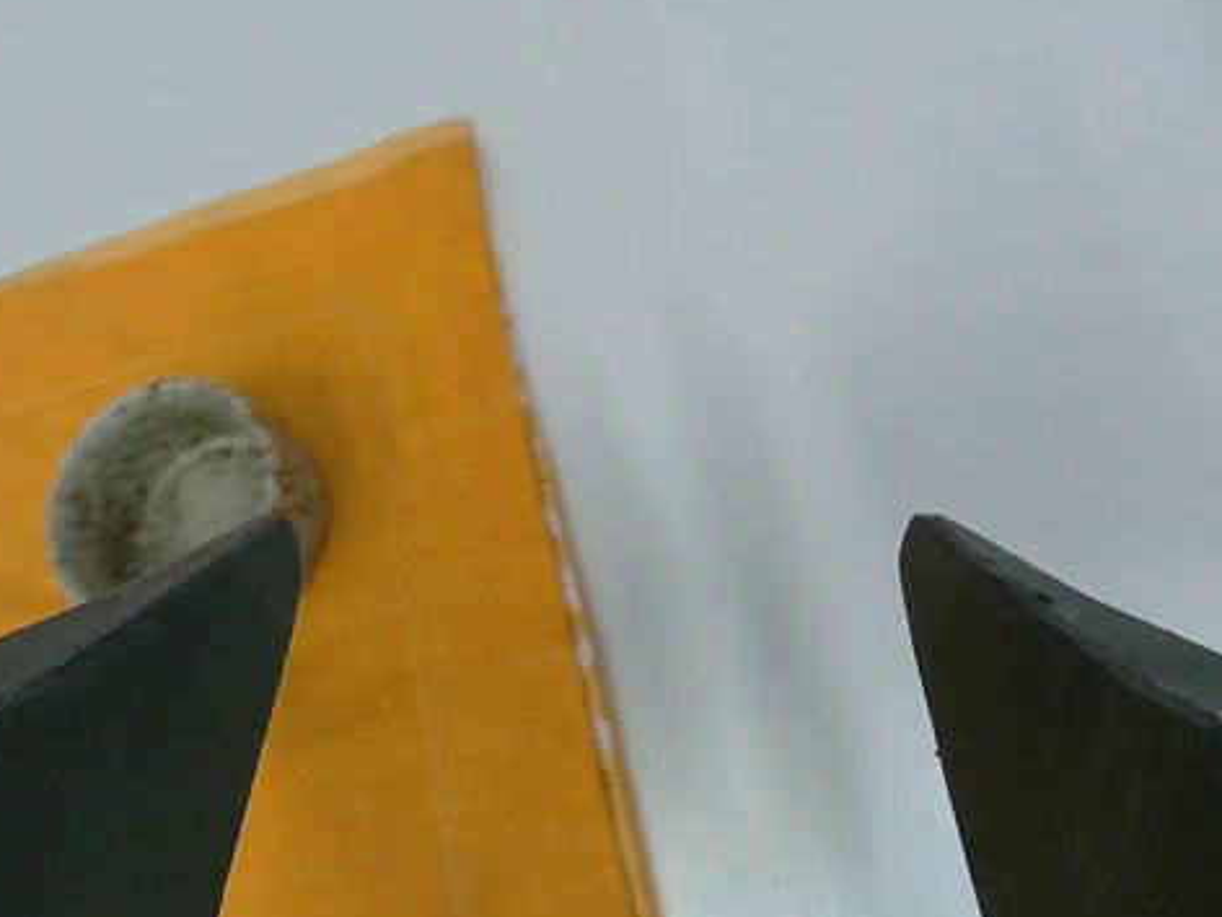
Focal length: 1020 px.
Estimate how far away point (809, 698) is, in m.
0.272
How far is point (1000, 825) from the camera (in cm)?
11.5
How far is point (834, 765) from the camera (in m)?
0.266
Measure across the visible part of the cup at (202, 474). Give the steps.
Physical size: about 7.2 cm
Opposite edges: (48, 508), (303, 452)
Size in the image = sqrt((303 - 48)^2 + (508 - 452)^2) = 261 px
